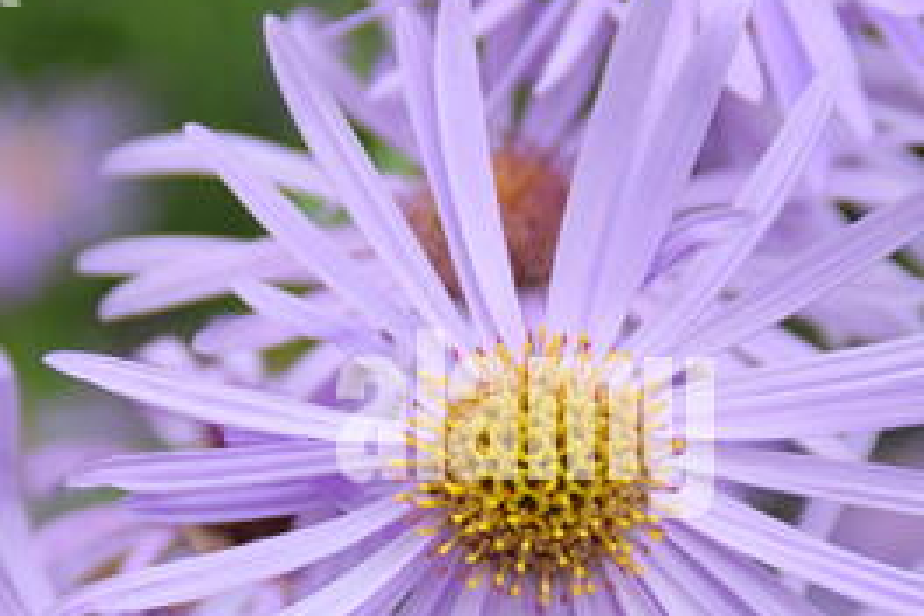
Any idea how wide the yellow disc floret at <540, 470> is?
Just about 13 millimetres.
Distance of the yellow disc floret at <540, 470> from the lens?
Somewhere near 174 millimetres.
